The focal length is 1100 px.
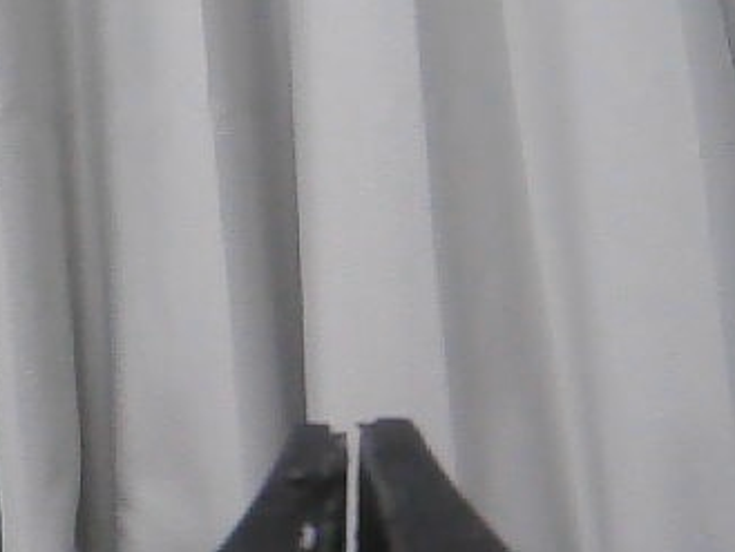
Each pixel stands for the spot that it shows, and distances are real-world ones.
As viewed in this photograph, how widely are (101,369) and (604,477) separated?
30.5cm

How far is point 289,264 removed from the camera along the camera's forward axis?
65.0 cm

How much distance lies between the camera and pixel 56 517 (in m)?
0.593

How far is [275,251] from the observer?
0.644 meters

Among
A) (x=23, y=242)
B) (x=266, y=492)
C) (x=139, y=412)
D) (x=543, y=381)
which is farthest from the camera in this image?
(x=543, y=381)

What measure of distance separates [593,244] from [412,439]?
57.5 cm

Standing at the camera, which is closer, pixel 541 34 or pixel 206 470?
pixel 206 470

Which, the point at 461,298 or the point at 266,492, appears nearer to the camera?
the point at 266,492

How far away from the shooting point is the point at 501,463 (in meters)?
0.651

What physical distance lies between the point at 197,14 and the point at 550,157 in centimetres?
23.3

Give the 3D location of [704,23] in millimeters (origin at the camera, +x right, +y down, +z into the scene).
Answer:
(202, -152, 664)

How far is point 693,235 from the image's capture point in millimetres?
650

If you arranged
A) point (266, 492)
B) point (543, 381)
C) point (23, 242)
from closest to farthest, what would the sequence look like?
point (266, 492), point (23, 242), point (543, 381)

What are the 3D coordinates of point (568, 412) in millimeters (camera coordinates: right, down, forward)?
(123, 84, 684)

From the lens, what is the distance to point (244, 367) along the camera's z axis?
24.10 inches

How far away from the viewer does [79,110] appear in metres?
0.640

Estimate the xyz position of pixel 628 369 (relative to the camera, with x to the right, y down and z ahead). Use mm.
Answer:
(155, 55, 661)

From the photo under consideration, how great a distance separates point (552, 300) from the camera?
0.688 metres

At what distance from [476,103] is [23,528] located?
35.7cm

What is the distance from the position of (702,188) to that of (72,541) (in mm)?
409

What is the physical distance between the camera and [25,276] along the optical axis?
0.590 metres

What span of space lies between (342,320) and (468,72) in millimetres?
175

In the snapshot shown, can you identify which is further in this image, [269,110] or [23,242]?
[269,110]
